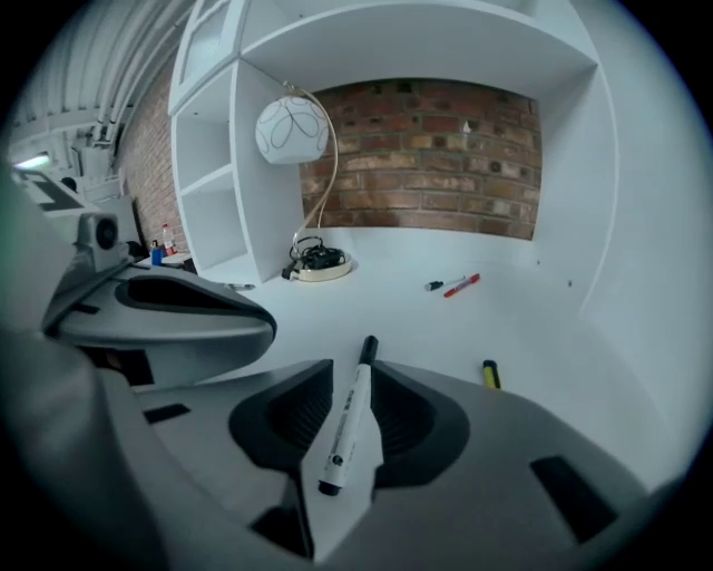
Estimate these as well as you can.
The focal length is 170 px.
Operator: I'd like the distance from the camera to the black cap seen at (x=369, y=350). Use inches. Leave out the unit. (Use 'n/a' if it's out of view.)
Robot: 6.6
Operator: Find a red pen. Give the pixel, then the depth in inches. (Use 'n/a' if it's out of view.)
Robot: (x=464, y=283), 11.8 inches
